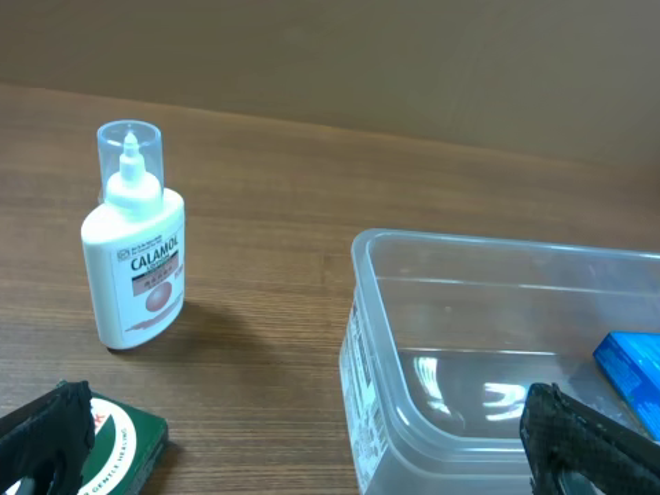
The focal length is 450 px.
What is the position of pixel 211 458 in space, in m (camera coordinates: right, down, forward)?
(-0.063, 0.113, 0.234)

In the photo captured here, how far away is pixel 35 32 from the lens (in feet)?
1.63

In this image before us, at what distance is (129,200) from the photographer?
0.721 feet

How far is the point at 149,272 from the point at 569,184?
1.815ft

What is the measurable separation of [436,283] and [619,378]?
158 mm

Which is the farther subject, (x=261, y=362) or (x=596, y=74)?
(x=596, y=74)

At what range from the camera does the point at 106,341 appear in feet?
0.87

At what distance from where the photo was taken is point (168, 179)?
1.422 feet

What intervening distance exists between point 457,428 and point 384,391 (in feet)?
0.42

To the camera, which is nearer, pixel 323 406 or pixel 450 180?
pixel 323 406

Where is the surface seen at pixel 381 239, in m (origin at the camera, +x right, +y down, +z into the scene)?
(0.029, -0.004, 0.252)

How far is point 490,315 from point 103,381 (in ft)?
0.81

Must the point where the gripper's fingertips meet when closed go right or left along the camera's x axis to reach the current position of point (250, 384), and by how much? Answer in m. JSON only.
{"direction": "left", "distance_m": 0.044}

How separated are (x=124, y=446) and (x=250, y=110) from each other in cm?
46.2

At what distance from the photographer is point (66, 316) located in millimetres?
285

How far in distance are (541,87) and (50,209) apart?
587 mm

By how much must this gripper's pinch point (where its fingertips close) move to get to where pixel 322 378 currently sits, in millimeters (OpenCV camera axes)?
(0, 51, 193)

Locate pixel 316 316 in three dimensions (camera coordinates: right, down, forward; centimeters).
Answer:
(-1.0, 5.1, 33.0)

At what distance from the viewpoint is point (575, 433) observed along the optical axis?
0.256 feet

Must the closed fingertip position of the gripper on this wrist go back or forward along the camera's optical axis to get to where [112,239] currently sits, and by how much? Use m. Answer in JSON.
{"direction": "forward", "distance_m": 0.124}

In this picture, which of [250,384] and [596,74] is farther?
[596,74]

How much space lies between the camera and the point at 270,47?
0.53 meters

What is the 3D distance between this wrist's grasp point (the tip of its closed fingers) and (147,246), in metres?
0.17

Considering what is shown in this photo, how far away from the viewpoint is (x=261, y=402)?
0.874 ft

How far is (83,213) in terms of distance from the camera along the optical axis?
1.211 feet

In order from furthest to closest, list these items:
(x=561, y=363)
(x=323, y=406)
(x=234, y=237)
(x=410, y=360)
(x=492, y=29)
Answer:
(x=492, y=29) → (x=234, y=237) → (x=561, y=363) → (x=410, y=360) → (x=323, y=406)

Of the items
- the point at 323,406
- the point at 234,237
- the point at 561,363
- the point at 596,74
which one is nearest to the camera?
the point at 323,406
